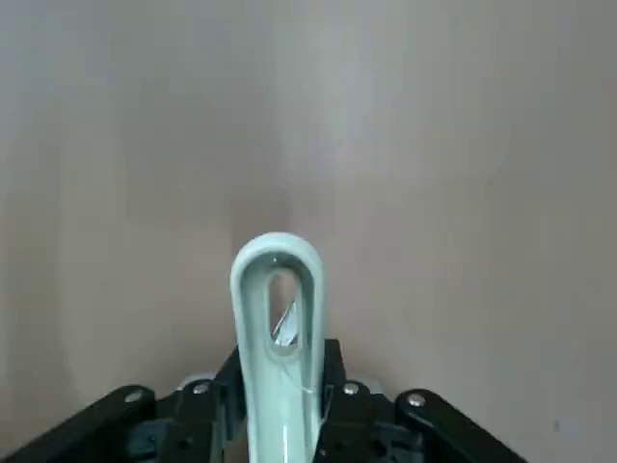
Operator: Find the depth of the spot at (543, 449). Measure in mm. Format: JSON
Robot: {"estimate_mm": 266}
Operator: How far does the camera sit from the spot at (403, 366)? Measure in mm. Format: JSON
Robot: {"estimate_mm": 263}
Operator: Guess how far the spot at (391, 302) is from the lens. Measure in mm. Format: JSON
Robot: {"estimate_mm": 263}
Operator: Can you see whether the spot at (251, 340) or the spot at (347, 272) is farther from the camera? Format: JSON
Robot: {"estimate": "spot at (347, 272)"}
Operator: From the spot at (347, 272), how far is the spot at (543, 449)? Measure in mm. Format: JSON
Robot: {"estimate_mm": 190}
